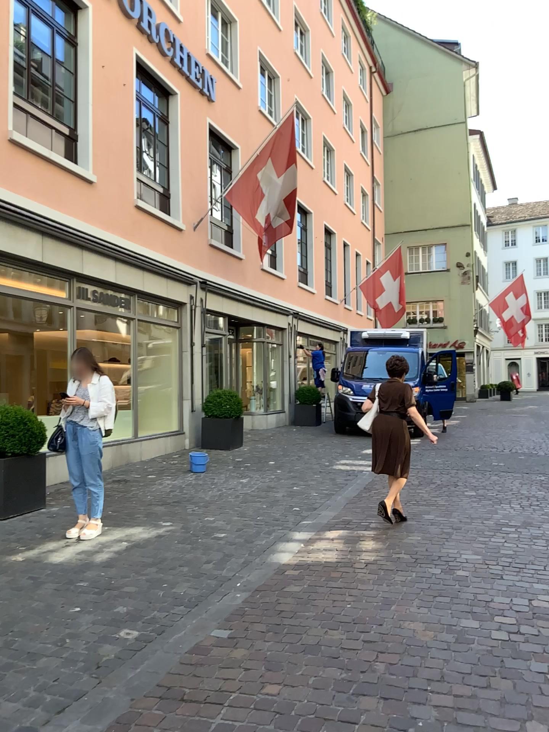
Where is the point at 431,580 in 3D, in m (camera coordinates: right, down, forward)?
(1.01, 1.40, 3.94)

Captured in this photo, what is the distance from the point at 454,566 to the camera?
13.8ft

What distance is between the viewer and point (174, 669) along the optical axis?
2.88 meters

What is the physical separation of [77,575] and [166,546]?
0.84 metres

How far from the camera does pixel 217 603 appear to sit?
3.70 metres

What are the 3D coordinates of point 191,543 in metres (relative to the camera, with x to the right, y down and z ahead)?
(-0.69, 1.46, 4.97)

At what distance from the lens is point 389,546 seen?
4715mm

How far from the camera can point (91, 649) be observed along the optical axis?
10.2 feet

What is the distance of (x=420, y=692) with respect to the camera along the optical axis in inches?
103

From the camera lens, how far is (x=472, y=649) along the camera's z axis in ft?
9.79

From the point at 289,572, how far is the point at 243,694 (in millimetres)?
1611

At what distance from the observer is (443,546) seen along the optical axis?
468cm

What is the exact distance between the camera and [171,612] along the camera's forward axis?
3.58 m

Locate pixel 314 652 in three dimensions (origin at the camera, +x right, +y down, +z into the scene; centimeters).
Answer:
(19, 141, 299)
